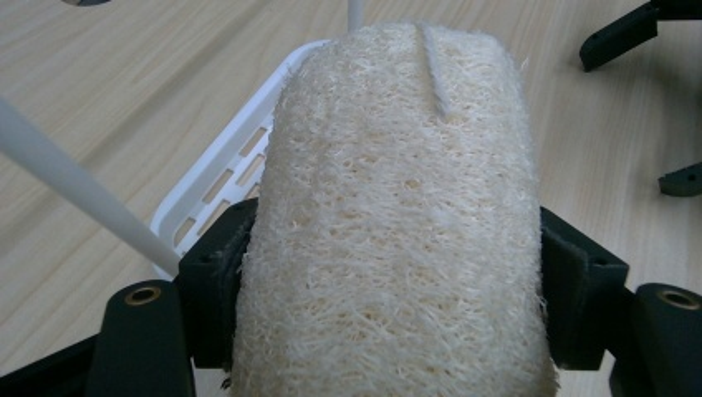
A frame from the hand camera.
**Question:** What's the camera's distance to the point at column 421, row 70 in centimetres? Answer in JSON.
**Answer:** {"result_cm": 6.2}

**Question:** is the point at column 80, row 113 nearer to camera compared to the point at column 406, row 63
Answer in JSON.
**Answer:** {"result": false}

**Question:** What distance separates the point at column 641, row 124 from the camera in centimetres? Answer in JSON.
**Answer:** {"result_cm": 22.0}

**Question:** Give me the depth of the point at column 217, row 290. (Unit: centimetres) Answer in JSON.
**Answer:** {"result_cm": 6.7}

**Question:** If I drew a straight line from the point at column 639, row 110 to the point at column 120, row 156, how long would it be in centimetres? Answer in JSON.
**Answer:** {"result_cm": 31.2}

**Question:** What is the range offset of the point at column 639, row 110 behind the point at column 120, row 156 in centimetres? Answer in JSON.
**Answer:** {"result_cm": 3.3}

